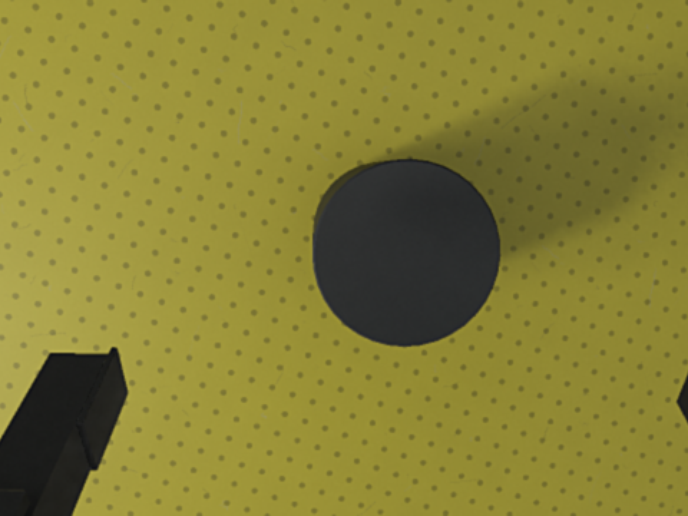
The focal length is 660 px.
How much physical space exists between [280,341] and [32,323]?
0.296ft

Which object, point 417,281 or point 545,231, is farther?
point 545,231

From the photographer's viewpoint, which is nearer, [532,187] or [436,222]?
[436,222]

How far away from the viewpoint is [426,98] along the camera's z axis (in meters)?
0.238

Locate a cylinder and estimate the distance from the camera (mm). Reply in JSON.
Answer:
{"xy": [404, 251], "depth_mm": 177}

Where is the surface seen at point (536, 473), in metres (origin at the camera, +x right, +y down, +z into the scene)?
(0.076, 0.085, 0.260)

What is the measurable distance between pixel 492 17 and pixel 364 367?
0.137 m

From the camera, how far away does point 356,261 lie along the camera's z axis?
17.7 cm

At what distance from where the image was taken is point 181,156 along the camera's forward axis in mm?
237

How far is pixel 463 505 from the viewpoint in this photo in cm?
26.0

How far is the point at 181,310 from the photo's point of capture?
0.245m

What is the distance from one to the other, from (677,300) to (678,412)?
0.149 ft

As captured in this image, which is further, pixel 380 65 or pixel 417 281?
pixel 380 65

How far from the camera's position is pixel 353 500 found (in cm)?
25.8

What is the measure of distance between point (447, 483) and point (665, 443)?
0.291 feet

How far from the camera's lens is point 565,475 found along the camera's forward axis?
0.854 feet

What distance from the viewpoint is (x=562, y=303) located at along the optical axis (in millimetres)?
251

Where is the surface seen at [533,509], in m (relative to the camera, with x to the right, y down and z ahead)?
(0.076, 0.100, 0.262)
